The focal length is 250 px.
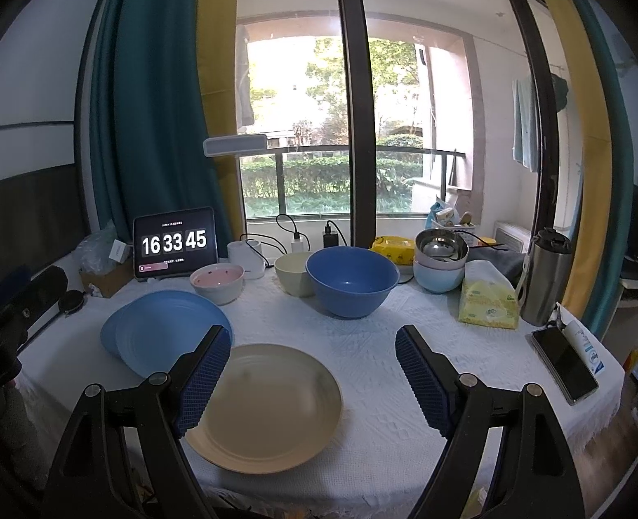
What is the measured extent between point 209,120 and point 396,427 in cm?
71.8

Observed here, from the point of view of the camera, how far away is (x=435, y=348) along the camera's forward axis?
1.138 feet

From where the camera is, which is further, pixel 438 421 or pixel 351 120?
pixel 351 120

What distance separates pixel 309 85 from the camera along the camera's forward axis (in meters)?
1.390

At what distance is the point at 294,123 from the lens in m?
1.551

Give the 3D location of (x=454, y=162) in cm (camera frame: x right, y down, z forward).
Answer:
(135.9, -96.0, 215.3)

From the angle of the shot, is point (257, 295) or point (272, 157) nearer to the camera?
point (257, 295)

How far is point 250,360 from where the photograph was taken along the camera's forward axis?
1.082 feet

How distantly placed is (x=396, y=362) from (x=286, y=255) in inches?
13.58

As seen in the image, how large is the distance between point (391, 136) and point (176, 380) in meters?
2.450

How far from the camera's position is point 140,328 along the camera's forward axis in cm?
32.1

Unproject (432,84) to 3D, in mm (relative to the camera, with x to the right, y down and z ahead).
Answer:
(1119, -1695, 1851)

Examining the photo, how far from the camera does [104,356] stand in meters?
0.302

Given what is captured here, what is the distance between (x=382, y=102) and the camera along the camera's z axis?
1.971 meters

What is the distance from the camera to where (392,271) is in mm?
455

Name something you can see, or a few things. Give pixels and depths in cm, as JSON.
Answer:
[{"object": "round beige plate", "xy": [267, 405], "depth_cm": 27.1}]

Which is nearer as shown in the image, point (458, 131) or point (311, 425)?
point (311, 425)

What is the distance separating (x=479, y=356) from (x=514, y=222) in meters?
2.580
